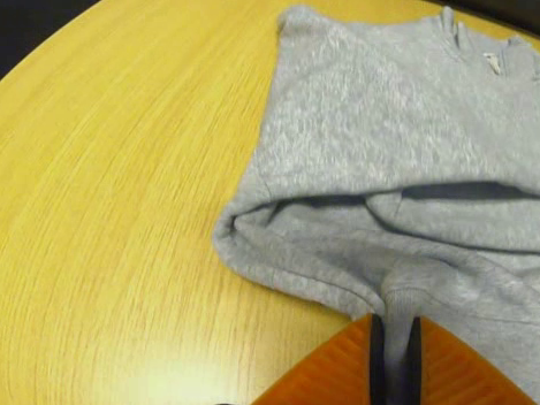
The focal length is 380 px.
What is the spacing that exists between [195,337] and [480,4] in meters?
0.569

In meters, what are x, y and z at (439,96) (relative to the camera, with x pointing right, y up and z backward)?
(0.109, 0.081, -0.214)

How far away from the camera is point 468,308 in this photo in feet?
0.542

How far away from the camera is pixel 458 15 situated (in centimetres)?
40.7

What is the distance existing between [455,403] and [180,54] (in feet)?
1.119

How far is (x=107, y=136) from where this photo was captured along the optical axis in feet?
0.819

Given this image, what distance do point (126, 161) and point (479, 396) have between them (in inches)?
9.38

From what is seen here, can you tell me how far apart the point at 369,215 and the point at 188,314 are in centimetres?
11.9

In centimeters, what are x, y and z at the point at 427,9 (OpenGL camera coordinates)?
(19.6, 30.3, -40.6)

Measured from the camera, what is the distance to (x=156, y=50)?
314 millimetres

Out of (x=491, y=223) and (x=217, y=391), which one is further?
(x=491, y=223)

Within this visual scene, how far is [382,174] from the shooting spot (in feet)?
0.640

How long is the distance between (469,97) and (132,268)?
0.969ft

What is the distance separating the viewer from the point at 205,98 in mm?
274

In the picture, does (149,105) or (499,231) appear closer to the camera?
(499,231)

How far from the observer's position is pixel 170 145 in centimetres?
24.6

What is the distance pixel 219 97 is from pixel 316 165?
119 millimetres

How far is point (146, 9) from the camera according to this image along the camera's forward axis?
363mm

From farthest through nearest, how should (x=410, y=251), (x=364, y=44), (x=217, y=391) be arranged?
(x=364, y=44)
(x=410, y=251)
(x=217, y=391)

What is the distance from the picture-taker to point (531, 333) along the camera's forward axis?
15.0 cm

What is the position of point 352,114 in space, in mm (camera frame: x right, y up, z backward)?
(49, 61, -214)

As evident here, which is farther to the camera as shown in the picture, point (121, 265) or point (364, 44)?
point (364, 44)

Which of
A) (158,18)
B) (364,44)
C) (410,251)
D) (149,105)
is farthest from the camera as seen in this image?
(158,18)
